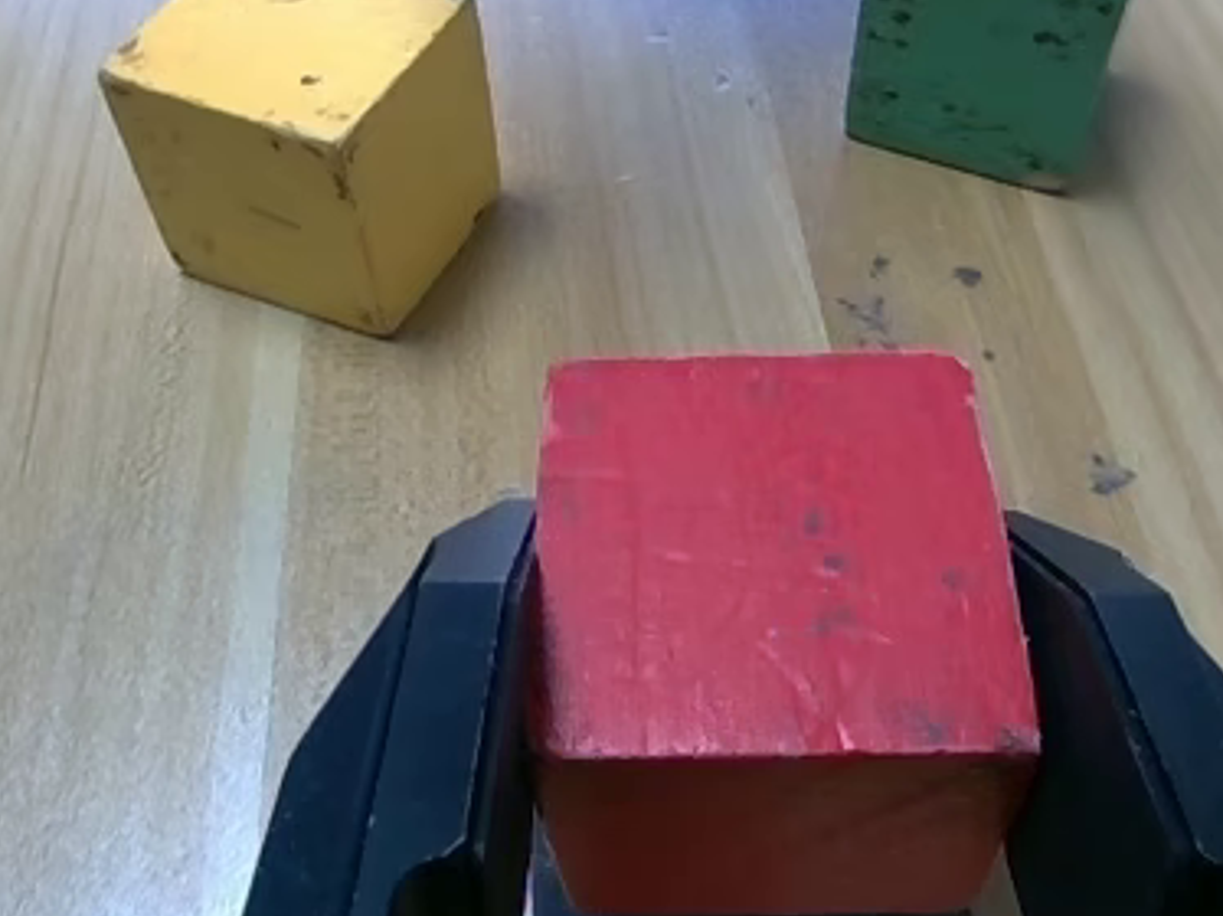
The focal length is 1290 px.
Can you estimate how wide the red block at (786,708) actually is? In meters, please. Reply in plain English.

The physical width of the red block at (786,708) comes out to 0.040 meters.

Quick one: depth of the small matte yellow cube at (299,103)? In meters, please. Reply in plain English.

Along the camera's viewing axis, the small matte yellow cube at (299,103) is 0.167 meters out.

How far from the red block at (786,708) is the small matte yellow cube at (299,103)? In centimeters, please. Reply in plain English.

Taking depth into account, the small matte yellow cube at (299,103) and the red block at (786,708) are 10.8 centimeters apart.

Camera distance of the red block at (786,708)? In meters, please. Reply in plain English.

Looking through the camera, the red block at (786,708) is about 0.105 meters away.

